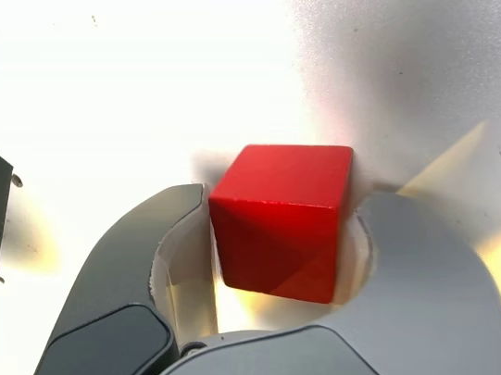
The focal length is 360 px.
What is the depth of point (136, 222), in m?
0.099
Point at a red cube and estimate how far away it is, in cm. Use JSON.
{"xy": [284, 223], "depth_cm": 10.7}
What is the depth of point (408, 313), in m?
0.063
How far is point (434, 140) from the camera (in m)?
0.116
